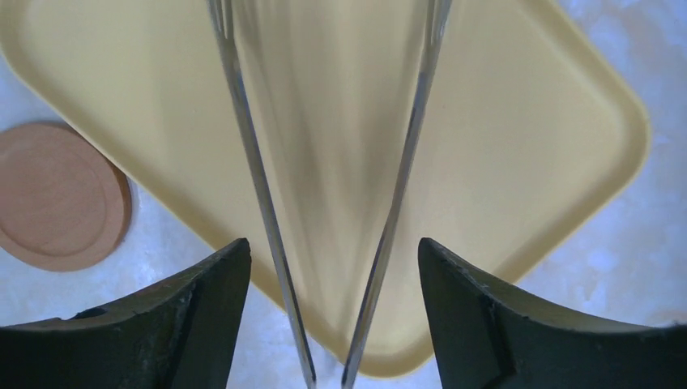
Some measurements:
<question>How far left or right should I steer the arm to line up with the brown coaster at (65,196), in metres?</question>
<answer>0.16 m to the left</answer>
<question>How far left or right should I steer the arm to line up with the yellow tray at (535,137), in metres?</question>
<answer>0.11 m to the right</answer>
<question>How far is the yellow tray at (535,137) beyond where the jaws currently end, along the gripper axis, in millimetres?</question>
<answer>About 72 mm</answer>
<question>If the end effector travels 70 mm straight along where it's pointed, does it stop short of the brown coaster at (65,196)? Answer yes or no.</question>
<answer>No</answer>
